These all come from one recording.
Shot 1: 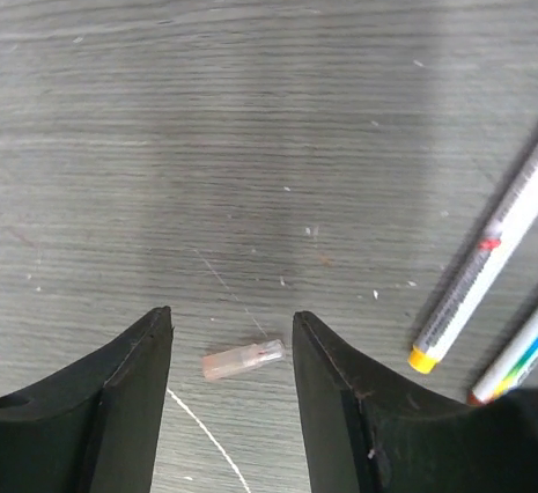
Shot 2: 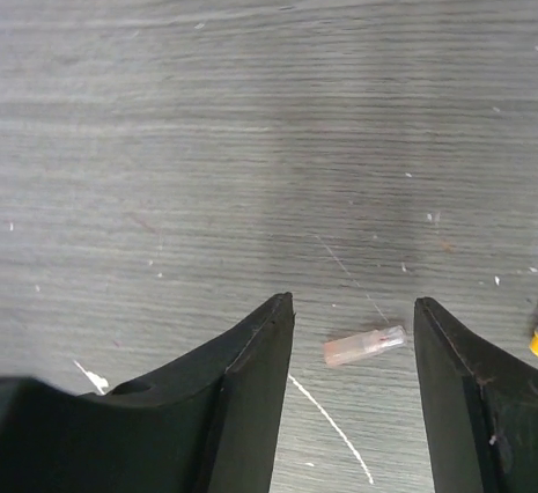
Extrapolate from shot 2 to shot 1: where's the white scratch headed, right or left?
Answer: left
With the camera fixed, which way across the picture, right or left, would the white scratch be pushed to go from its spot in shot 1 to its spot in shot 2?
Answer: right
